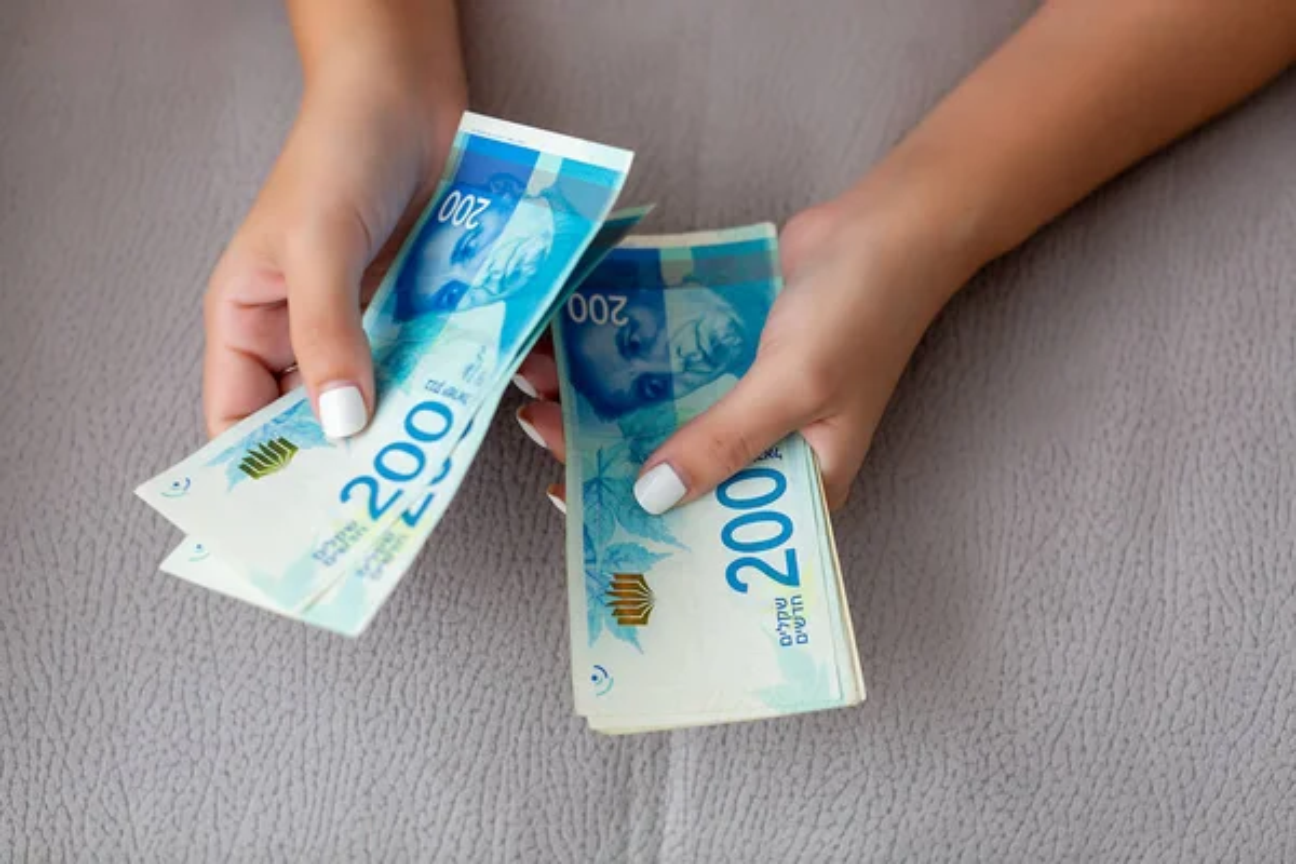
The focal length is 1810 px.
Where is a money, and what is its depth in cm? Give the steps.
Location: (422, 379)
Edges: (236, 595), (590, 145)
Size in pixels = sqrt((590 - 236)**2 + (595 - 145)**2) = 573 px
Physical size ~ 15.4 cm
Distance = focal length * physical size / size in pixels = 1810 * 15.4 / 573 = 48.6 cm
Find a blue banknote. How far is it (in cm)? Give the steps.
Location: (709, 554)
Edges: (649, 238), (722, 718)
Size in pixels = sqrt((722 - 649)**2 + (718 - 238)**2) = 486 px
Physical size ~ 13.4 cm
Distance = focal length * physical size / size in pixels = 1810 * 13.4 / 486 = 49.9 cm
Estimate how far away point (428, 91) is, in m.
0.550
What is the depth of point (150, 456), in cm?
53.1
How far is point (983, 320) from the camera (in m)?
0.560
